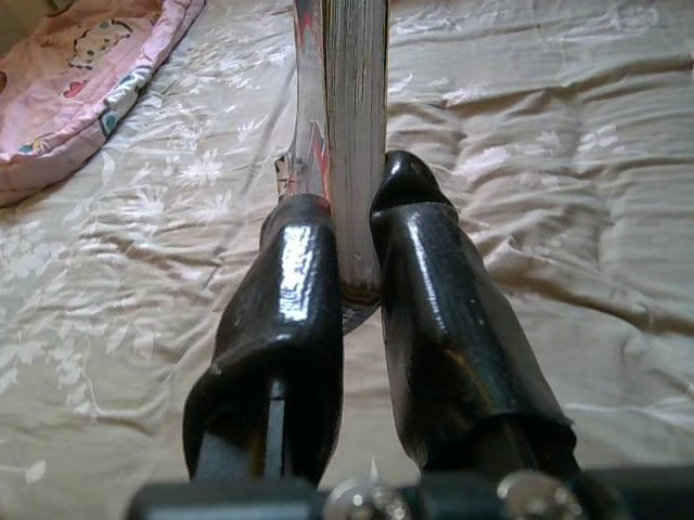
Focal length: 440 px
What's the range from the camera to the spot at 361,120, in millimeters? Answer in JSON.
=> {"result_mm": 77}
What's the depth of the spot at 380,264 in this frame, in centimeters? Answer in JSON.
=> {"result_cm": 8.0}
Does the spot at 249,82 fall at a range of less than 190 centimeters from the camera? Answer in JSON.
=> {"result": true}
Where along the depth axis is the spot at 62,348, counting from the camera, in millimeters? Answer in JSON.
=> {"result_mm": 503}
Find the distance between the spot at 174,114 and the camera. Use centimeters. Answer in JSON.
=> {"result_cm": 81.1}
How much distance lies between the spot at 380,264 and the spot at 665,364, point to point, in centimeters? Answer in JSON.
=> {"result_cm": 35.1}
